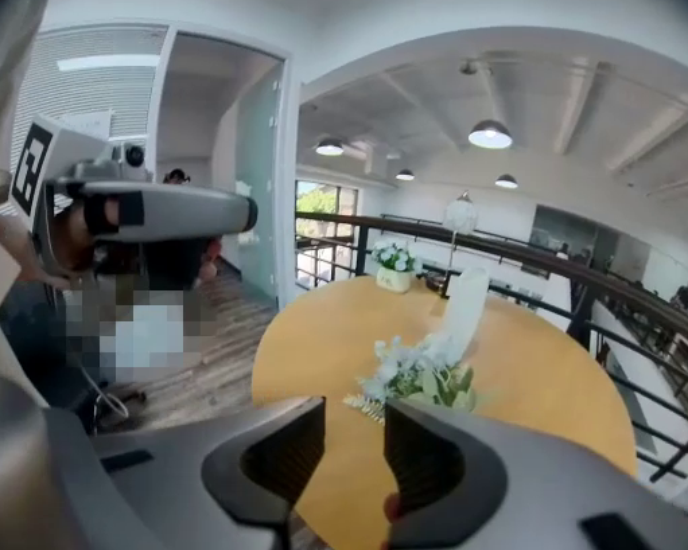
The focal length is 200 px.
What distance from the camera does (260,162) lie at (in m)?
1.546

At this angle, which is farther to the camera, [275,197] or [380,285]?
[275,197]

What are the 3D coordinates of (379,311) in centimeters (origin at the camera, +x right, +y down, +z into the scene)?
(9.5, 9.8, 53.6)

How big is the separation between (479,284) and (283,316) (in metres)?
0.423

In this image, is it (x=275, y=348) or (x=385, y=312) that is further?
(x=385, y=312)

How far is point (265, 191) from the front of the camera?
156.1 centimetres

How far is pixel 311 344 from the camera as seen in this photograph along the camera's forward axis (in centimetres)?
37.8

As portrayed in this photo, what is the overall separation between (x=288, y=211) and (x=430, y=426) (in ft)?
5.566

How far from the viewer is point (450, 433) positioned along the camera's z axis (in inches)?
2.14

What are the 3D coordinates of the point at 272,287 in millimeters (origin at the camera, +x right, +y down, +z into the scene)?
(-643, 101, 1770)

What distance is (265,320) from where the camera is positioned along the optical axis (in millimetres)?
1701

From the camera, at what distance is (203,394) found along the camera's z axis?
0.889m

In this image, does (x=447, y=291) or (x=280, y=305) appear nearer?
(x=447, y=291)

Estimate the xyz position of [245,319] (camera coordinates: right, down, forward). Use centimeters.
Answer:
(-88.6, 38.4, 169.0)

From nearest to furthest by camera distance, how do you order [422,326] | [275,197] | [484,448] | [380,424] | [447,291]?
[484,448] → [380,424] → [422,326] → [447,291] → [275,197]

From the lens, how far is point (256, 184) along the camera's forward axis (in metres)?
1.646

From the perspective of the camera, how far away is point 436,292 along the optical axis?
70.6 centimetres

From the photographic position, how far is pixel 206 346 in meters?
1.285

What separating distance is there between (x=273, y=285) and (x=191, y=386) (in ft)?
3.372

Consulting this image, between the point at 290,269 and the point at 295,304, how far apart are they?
127.0 cm

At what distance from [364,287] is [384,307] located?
155mm

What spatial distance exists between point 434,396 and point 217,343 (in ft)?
5.204

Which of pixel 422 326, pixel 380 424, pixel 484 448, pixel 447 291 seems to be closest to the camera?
pixel 484 448
